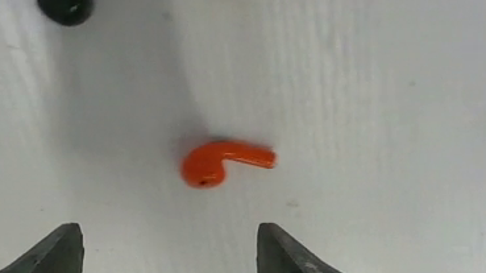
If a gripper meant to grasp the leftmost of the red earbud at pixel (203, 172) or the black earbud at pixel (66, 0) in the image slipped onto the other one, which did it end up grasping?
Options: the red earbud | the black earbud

the red earbud

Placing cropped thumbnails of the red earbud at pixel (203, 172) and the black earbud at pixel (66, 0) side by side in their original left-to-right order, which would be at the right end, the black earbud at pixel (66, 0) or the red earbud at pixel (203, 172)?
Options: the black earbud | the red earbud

the red earbud

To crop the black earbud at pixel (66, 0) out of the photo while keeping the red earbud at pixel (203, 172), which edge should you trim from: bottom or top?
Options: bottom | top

top

